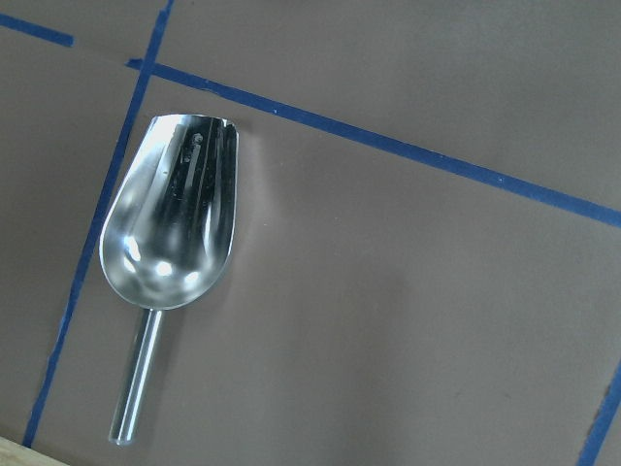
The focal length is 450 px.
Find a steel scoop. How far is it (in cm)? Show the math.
Pixel: (167, 235)
Edge pixels: (100, 249), (200, 295)
Apparent size = sqrt((200 - 100)^2 + (295 - 249)^2) = 110 px
Physical size: about 7.9 cm
Depth = focal length * physical size / apparent size = 450 * 7.9 / 110 = 32.3 cm
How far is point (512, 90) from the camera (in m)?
0.309
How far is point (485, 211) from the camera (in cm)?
31.3
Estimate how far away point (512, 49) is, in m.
0.308
